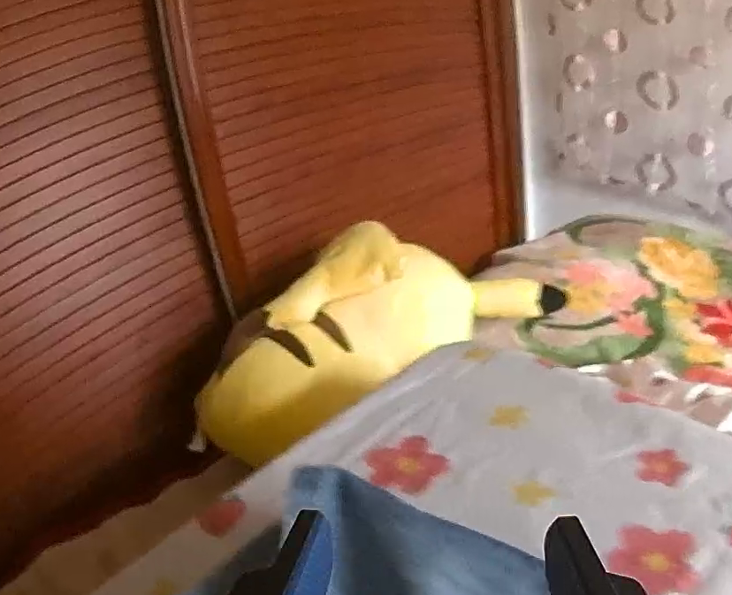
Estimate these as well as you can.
Say the depth of the spot at (569, 582).
approx. 0.085 metres
Give me the range from the camera to the spot at (586, 443).
approx. 0.328 metres
What's the camera's distance to the spot at (287, 177)?
approx. 0.830 metres
